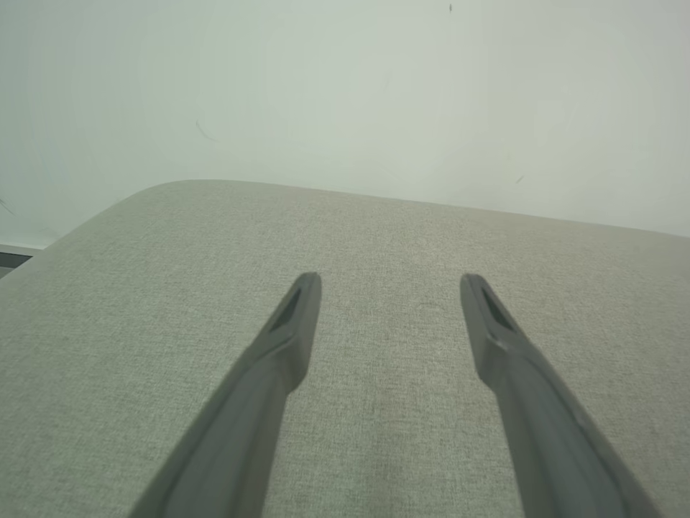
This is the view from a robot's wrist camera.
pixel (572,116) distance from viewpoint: 56.5 cm
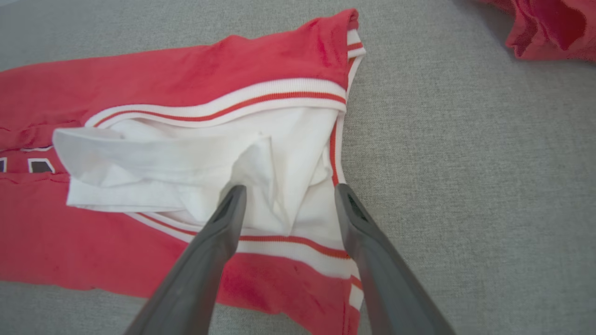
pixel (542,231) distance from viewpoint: 11.8 cm
